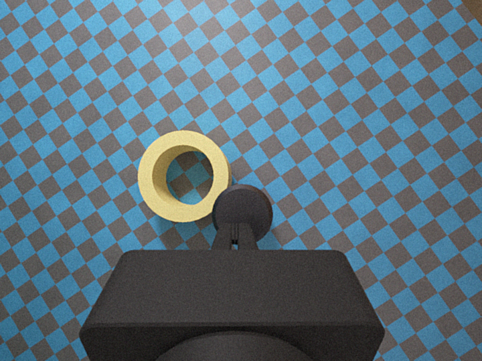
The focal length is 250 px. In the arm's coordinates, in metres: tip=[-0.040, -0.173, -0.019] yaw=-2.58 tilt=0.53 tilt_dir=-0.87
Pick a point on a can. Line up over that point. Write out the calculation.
Can: at (244, 209)
Spot straight below the gripper: (239, 217)
Offset right in the picture ~ 0.004 m
Offset up in the picture ~ 0.007 m
Picture right, in the arm's axes = (cos(yaw), sin(yaw)) = (cos(-2.58), sin(-2.58)) = (-0.846, -0.533)
Picture up, in the arm's axes = (-sin(yaw), cos(yaw)) = (0.533, -0.846)
Move = offset right * picture right + offset up * picture up = 0.004 * (-0.846, -0.533) + 0.007 * (0.533, -0.846) = (0.000, -0.008) m
Goal = tip + move = (-0.040, -0.173) + (0.000, -0.008) = (-0.040, -0.181) m
Distance to move = sqrt(0.000**2 + (-0.008)**2) = 0.008 m
Already lined up (within 0.02 m)? 0.008 < 0.02, so yes
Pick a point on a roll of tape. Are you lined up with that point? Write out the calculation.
Roll of tape: at (160, 165)
Spot straight below the gripper: (239, 217)
Offset right in the picture ~ -0.109 m
Offset up in the picture ~ 0.054 m
Picture right, in the arm's axes = (cos(yaw), sin(yaw)) = (cos(-2.58), sin(-2.58)) = (-0.846, -0.533)
Picture up, in the arm's axes = (-sin(yaw), cos(yaw)) = (0.533, -0.846)
Move = offset right * picture right + offset up * picture up = -0.109 * (-0.846, -0.533) + 0.054 * (0.533, -0.846) = (0.121, 0.012) m
Goal = tip + move = (-0.040, -0.173) + (0.121, 0.012) = (0.081, -0.161) m
Distance to move = sqrt(0.121**2 + 0.012**2) = 0.122 m
Lined up (within 0.02 m)? 0.122 >= 0.02, so no
